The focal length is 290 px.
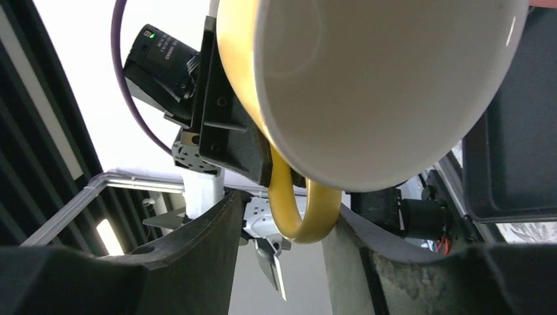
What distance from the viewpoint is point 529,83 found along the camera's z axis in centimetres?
29.5

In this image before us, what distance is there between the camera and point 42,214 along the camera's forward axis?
1.706 m

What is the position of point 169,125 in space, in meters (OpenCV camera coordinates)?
(-0.302, -0.097, 0.769)

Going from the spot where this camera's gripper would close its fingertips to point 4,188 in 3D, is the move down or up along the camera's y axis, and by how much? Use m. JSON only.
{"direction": "down", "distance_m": 0.122}

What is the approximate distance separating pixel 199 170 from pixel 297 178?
0.240 metres

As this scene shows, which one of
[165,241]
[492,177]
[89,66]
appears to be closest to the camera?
[165,241]

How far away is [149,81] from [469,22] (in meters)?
0.235

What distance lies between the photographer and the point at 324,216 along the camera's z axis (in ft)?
0.324

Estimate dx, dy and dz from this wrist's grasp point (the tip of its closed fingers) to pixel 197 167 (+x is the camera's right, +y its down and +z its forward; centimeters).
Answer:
(-9.9, -1.1, 18.9)

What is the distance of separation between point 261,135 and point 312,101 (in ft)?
0.122

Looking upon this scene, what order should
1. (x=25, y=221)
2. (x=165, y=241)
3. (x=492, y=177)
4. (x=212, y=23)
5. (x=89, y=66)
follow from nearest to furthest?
1. (x=165, y=241)
2. (x=212, y=23)
3. (x=492, y=177)
4. (x=89, y=66)
5. (x=25, y=221)

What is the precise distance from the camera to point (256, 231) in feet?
1.665

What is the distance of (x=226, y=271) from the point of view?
0.103 metres

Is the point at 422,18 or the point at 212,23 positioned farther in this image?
the point at 212,23

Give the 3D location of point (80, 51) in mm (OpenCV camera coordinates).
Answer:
(-507, -276, 709)

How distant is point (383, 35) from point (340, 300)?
9.3 cm

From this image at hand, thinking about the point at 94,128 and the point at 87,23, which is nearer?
the point at 87,23

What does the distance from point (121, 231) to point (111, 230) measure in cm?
15.5

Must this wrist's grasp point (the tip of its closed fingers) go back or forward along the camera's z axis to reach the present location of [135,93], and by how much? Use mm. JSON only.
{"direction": "forward", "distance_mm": 123}

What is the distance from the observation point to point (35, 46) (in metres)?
1.496

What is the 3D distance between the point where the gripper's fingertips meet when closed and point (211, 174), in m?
0.229

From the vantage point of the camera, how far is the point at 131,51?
23.0 centimetres

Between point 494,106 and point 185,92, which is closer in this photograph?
point 185,92

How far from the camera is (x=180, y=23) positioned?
62.2 cm

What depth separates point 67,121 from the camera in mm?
1793

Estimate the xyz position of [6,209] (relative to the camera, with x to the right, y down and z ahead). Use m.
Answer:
(-1.460, 0.257, 1.497)
